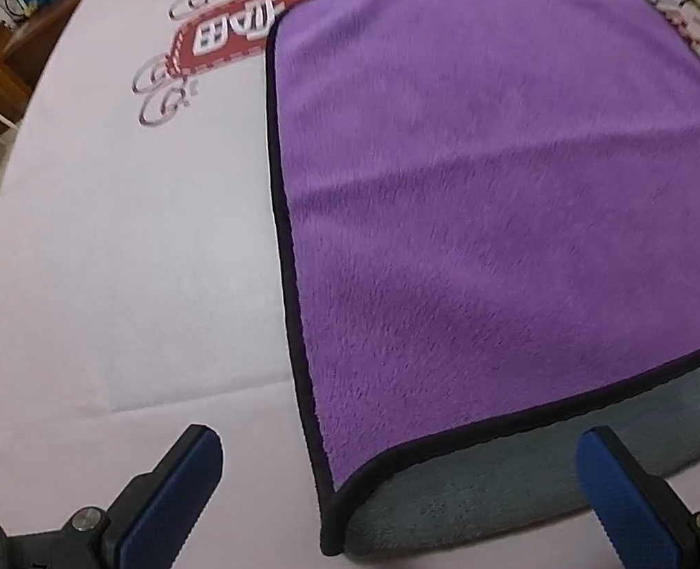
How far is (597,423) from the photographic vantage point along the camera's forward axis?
138mm

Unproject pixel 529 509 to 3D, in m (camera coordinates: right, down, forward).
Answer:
(0.065, 0.084, 0.132)

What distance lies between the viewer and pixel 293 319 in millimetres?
184

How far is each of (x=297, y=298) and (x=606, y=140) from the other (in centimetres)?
17.4

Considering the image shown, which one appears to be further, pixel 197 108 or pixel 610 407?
pixel 197 108

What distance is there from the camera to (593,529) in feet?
0.435

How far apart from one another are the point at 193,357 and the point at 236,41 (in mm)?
220

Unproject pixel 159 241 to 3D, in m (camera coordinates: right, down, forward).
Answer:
(-0.105, -0.024, 0.217)

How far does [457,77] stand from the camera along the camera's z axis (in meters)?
0.210

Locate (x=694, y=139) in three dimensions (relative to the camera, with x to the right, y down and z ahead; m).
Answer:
(0.191, -0.087, 0.173)

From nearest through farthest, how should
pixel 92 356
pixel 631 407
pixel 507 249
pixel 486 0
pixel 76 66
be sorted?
1. pixel 631 407
2. pixel 507 249
3. pixel 92 356
4. pixel 486 0
5. pixel 76 66

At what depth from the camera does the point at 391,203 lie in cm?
19.1

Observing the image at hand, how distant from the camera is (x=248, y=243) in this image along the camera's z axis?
8.06 inches

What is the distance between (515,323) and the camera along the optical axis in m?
0.163

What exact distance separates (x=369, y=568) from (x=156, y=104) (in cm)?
30.3

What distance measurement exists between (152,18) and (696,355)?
47.1 cm

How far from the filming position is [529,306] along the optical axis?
0.538ft

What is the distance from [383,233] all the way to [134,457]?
0.164 metres

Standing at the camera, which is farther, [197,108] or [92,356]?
[197,108]

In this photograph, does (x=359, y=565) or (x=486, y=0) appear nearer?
(x=359, y=565)

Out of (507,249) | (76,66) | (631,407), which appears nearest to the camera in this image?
(631,407)

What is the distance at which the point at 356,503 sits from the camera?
5.38 inches

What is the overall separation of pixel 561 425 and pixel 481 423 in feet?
0.106
